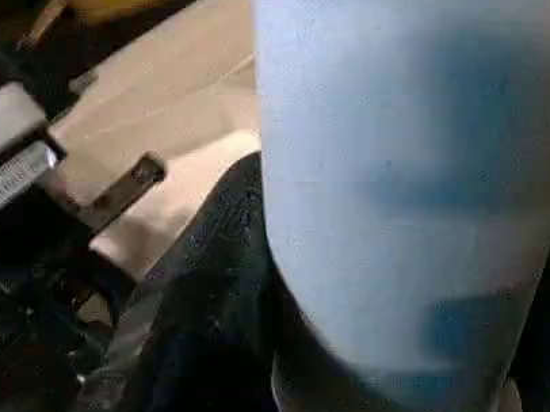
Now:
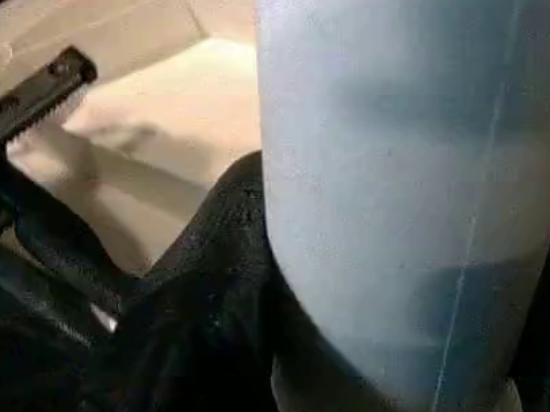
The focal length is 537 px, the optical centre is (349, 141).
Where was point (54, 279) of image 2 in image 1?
hidden
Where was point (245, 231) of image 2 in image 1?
on the gripper
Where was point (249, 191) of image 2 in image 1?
on the gripper
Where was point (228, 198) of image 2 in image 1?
on the gripper
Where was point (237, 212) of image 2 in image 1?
on the gripper
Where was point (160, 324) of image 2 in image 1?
on the gripper
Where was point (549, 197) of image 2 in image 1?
on the gripper
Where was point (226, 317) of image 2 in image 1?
on the gripper
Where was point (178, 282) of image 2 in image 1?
on the gripper
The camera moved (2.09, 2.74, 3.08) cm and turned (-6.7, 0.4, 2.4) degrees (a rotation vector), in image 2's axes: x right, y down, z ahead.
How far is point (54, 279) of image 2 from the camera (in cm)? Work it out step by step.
Same point in image 1: hidden, so can't triangulate
Depth by eye: about 19.3 cm
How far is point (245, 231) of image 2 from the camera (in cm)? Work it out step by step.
Same point in image 1: it moves with the camera, so can't triangulate
Depth by eye: about 7.2 cm
